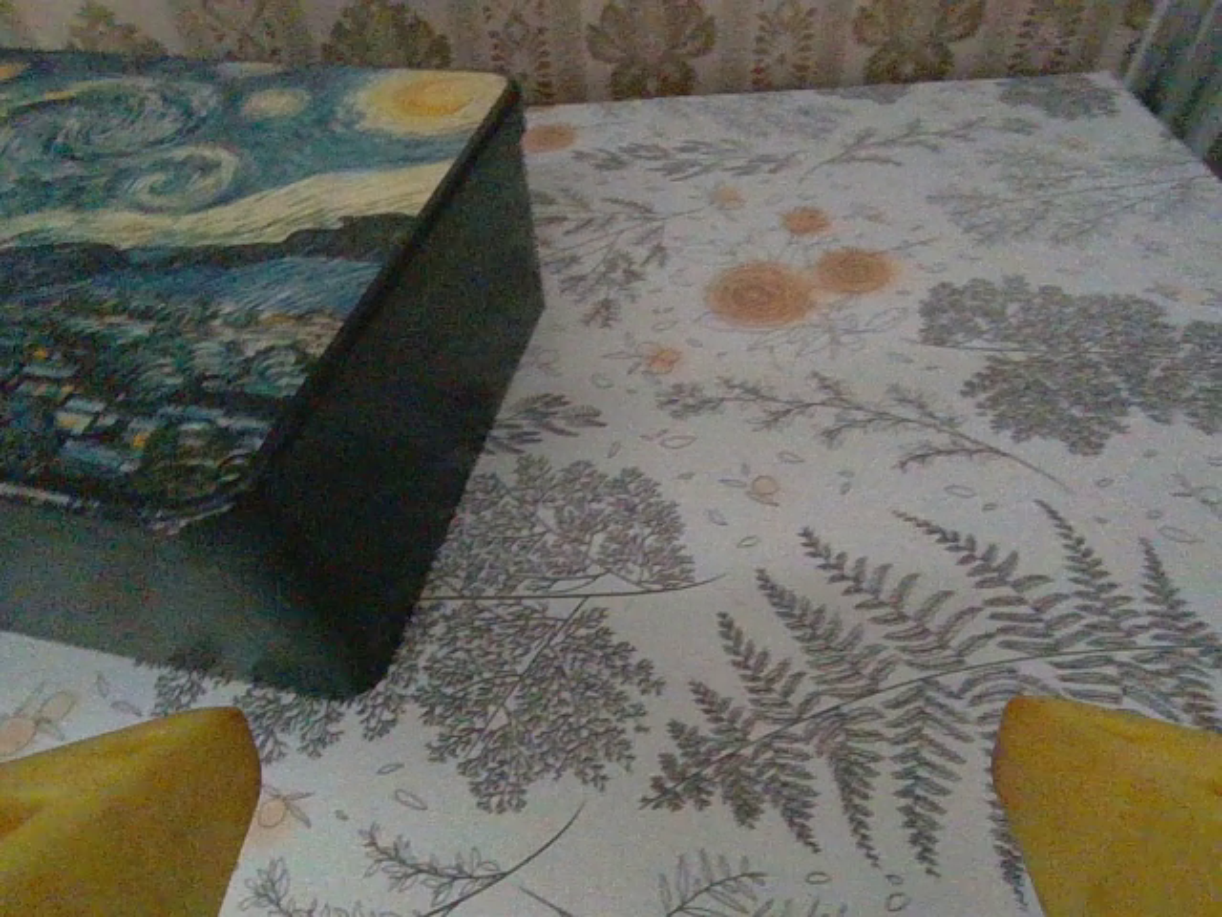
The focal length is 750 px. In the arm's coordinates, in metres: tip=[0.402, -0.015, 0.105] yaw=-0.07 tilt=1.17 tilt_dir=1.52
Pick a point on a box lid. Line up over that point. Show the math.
Box lid: pixel (201, 214)
Spot straight below the gripper: (646, 900)
Error right in the picture ≈ -0.105 m
Error up in the picture ≈ 0.137 m
Picture right, in the arm's axes = (cos(yaw), sin(yaw)) = (cos(-0.07), sin(-0.07)) = (0.998, -0.070)
Picture up, in the arm's axes = (-sin(yaw), cos(yaw)) = (0.070, 0.998)
Move = error right × picture right + error up × picture up = -0.105 × (0.998, -0.070) + 0.137 × (0.070, 0.998) = (-0.095, 0.144) m
New position = tip + move = (0.402, -0.015) + (-0.095, 0.144) = (0.307, 0.129) m
Distance to move = √((-0.095)² + 0.144²) = 0.173 m
Lined up already (within 0.02 m)? 0.173 ≥ 0.02, so no
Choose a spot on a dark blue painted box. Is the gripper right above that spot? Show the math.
Dark blue painted box: pixel (270, 276)
Spot straight below the gripper: (646, 900)
Error right in the picture ≈ -0.079 m
Error up in the picture ≈ 0.110 m
Picture right, in the arm's axes = (cos(yaw), sin(yaw)) = (cos(-0.07), sin(-0.07)) = (0.998, -0.070)
Picture up, in the arm's axes = (-sin(yaw), cos(yaw)) = (0.070, 0.998)
Move = error right × picture right + error up × picture up = -0.079 × (0.998, -0.070) + 0.110 × (0.070, 0.998) = (-0.071, 0.115) m
New position = tip + move = (0.402, -0.015) + (-0.071, 0.115) = (0.331, 0.100) m
Distance to move = √((-0.071)² + 0.115²) = 0.135 m
Lined up (within 0.02 m)? 0.135 ≥ 0.02, so no
